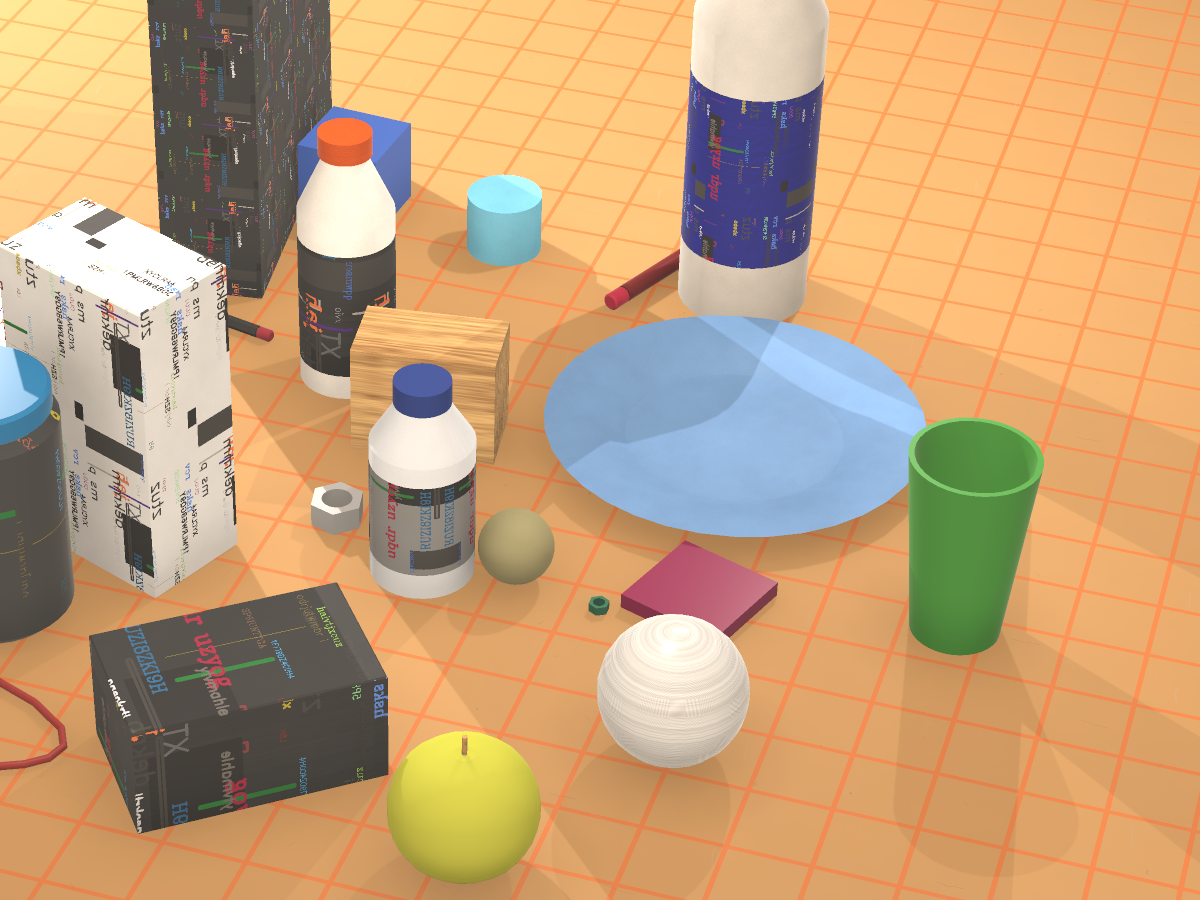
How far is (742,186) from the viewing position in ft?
5.846

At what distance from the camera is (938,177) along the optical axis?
1.983 metres

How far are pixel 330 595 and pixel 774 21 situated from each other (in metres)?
0.433

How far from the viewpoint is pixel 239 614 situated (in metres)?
1.505

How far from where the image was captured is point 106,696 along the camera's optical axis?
58.08 inches

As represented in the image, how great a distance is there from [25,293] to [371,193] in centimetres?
22.3

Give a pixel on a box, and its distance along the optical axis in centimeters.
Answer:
[239,706], 145.0 centimeters

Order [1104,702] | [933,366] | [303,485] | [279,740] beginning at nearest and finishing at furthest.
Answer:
[279,740] < [1104,702] < [303,485] < [933,366]

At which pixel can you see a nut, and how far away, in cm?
[598, 605], 161.9 cm

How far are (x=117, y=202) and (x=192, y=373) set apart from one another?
1.286 ft

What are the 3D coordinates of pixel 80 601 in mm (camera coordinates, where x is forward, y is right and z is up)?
(1607, -266, -78)

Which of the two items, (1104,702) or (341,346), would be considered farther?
(341,346)

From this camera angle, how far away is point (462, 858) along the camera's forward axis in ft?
4.636

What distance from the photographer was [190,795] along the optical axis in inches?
57.70

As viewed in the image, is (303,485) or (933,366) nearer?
(303,485)

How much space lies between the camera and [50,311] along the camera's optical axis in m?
1.554

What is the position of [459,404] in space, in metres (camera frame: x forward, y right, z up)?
(1.696, -0.076, 0.025)

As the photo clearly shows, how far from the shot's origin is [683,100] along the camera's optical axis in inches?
80.81

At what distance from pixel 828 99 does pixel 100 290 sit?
0.681 metres
